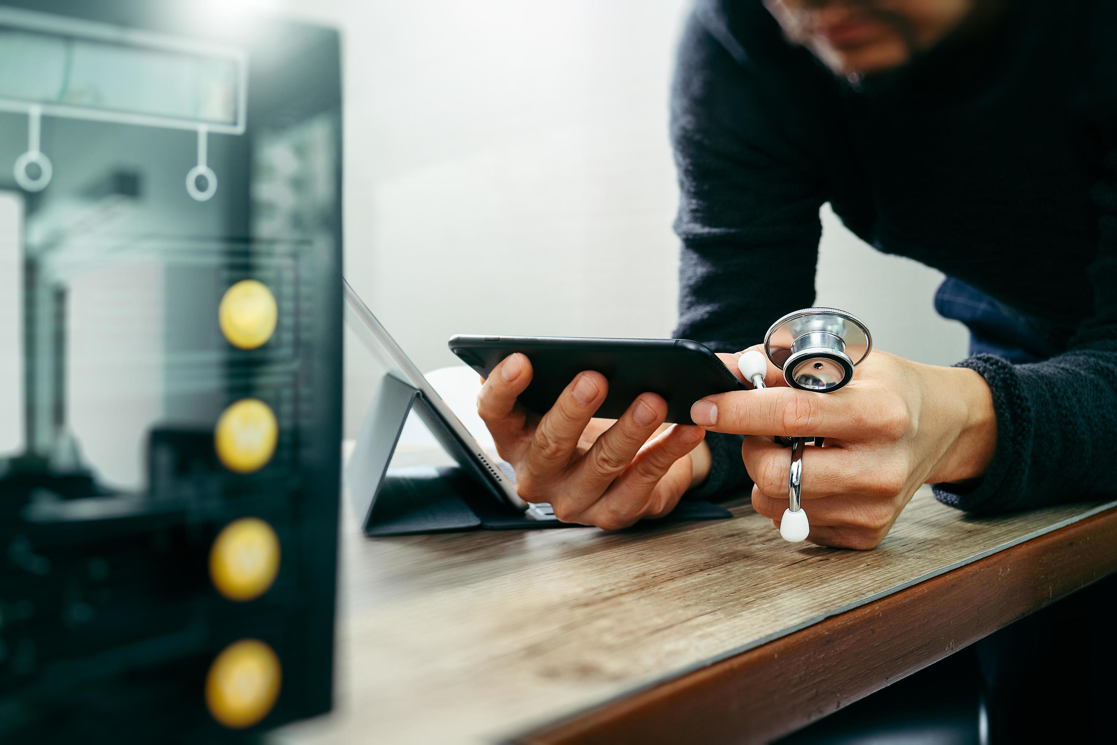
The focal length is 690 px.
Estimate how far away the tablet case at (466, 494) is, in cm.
49.5
